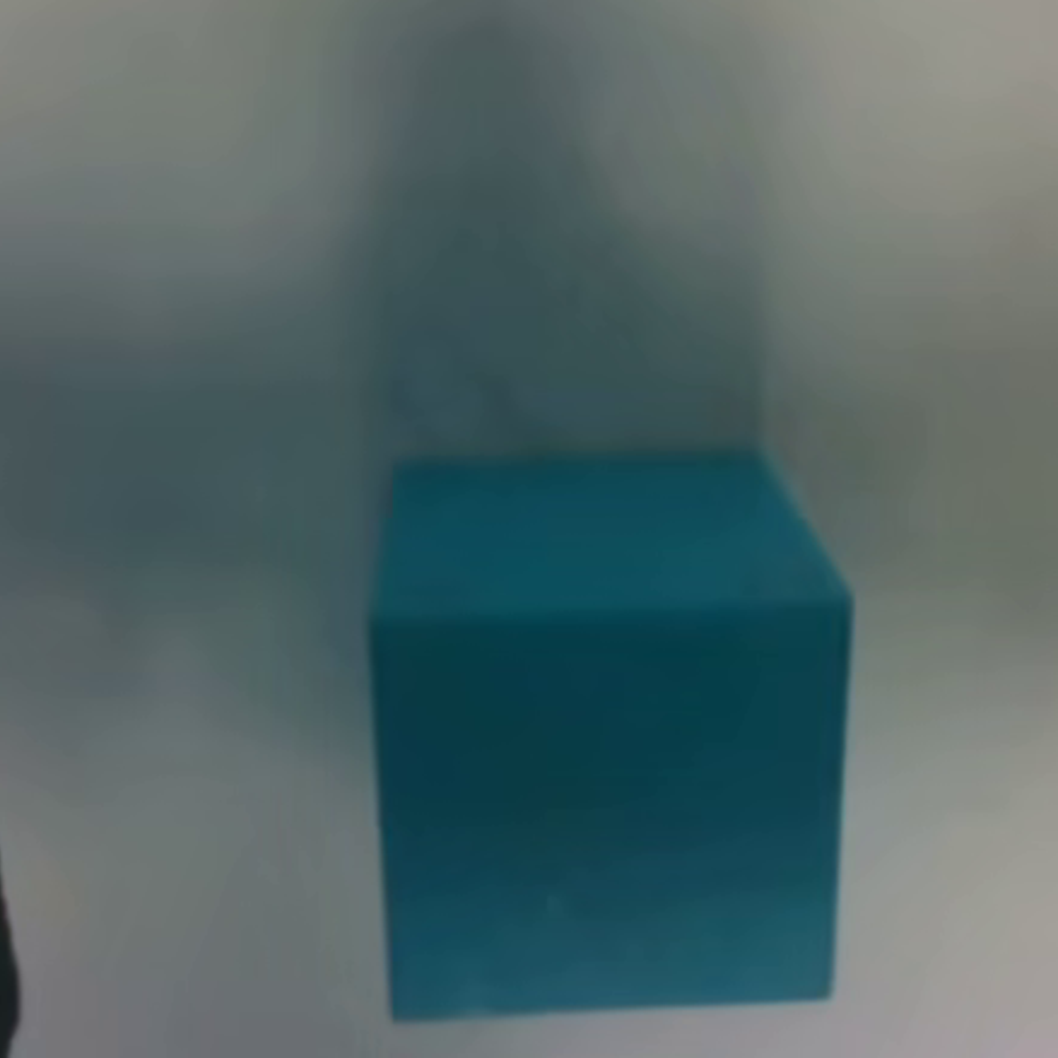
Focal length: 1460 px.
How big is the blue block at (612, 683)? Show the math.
Real span ≈ 5.5 cm
Edge pixels: (604, 460), (624, 1006)
Span in pixels = √((624 − 604)² + (1006 − 460)²) = 546 px
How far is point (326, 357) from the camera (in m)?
0.153
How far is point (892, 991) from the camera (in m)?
0.183
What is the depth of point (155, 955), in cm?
17.6
